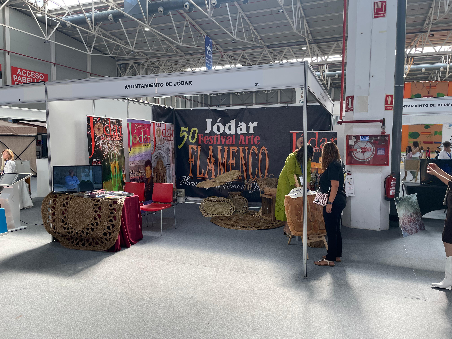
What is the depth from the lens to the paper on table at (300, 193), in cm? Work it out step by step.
Edges: (289, 196), (316, 191)
Physical size across the view: about 33.4 cm
Apparent size = sqrt((316 - 289)^2 + (196 - 191)^2) = 27 px
Focal length: about 310 px
Depth = focal length * physical size / apparent size = 310 * 33.4 / 27 = 383.5 cm
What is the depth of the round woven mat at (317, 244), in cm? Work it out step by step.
Edges: (307, 245), (324, 243)
Physical size across the view: about 22.8 cm
Apparent size = sqrt((324 - 307)^2 + (245 - 243)^2) = 17 px
Depth = focal length * physical size / apparent size = 310 * 22.8 / 17 = 415.8 cm
